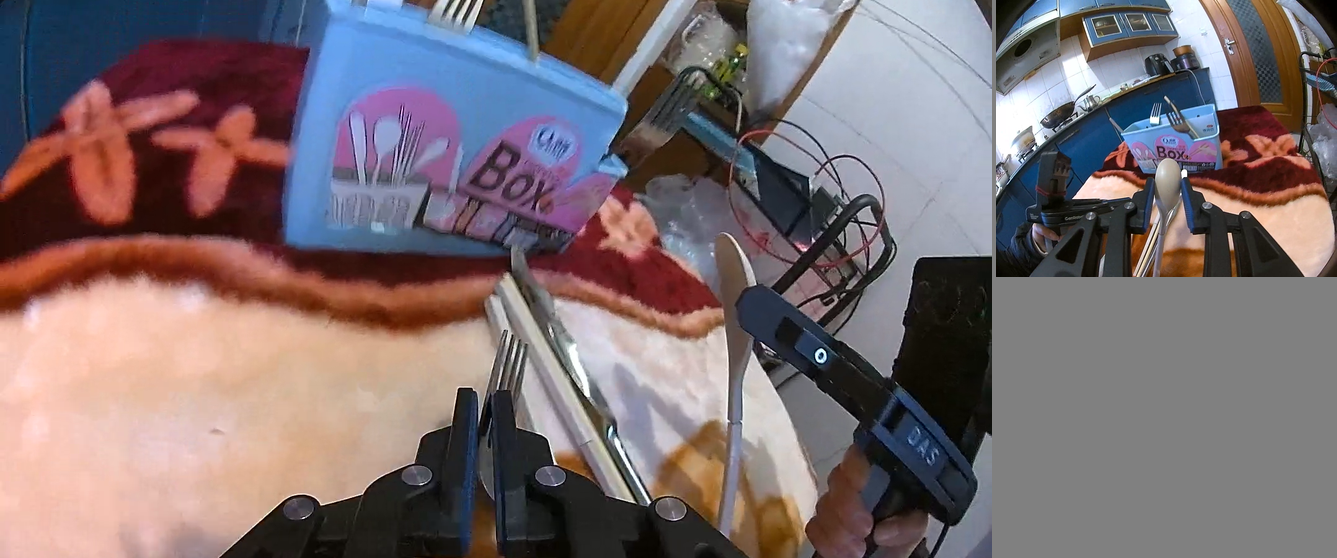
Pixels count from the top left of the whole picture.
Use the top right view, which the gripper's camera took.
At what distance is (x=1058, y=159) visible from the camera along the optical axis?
0.137 m

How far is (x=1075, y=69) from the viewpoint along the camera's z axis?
863 millimetres

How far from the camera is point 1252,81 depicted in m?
0.956

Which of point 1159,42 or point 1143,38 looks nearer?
point 1143,38

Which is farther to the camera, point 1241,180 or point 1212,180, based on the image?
point 1212,180

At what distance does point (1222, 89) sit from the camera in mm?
1329

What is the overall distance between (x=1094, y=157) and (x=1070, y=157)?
0.524ft

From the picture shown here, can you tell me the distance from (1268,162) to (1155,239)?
21.9 cm

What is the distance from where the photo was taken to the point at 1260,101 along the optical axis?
3.356ft

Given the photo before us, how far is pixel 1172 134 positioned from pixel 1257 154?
7.18 inches

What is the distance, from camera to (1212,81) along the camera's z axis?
136.2 cm

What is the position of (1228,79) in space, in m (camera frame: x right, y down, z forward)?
(0.694, -0.766, 1.195)

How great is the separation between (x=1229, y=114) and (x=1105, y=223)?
45.9 centimetres

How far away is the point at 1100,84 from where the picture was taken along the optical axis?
3.507ft

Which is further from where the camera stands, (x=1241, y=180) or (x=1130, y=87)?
(x=1130, y=87)

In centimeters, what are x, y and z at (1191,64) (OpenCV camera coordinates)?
(26.8, -90.9, 120.6)

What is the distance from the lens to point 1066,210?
0.109 m

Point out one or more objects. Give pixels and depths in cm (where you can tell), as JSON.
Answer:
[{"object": "pale spoon", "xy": [1167, 182], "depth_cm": 11.8}, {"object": "blue utensil box", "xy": [1176, 147], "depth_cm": 22.4}, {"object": "plush blanket", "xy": [1273, 204]}]
